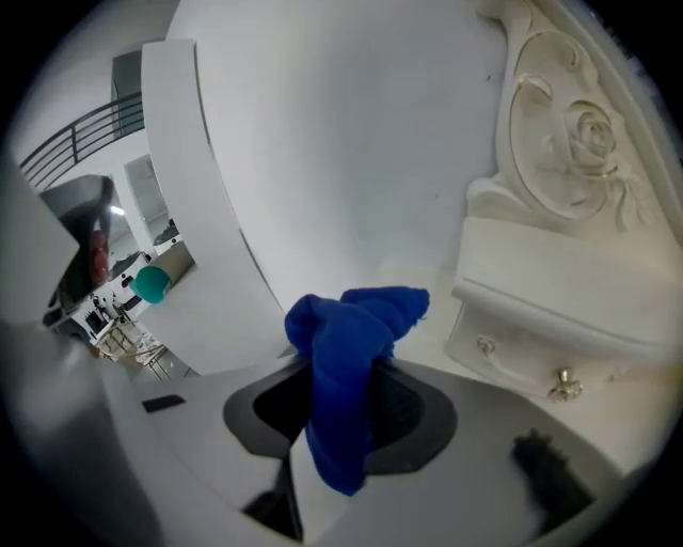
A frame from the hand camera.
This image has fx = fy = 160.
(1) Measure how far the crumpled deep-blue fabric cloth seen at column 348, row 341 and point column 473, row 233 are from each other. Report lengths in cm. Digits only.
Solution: 13.1
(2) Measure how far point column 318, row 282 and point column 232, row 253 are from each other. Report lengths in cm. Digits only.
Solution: 49.7
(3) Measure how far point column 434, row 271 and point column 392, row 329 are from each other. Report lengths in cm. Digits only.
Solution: 17.2
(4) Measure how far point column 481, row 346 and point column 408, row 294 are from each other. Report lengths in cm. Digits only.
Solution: 6.5
